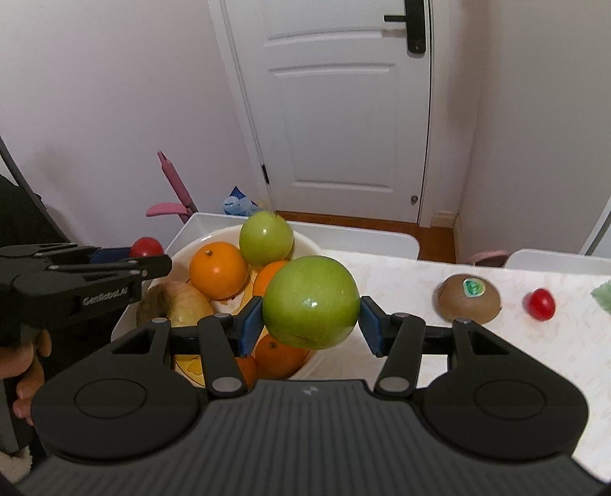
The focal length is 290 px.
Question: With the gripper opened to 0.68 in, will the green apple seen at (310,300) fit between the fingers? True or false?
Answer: false

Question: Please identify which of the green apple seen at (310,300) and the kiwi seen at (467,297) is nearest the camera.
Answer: the green apple

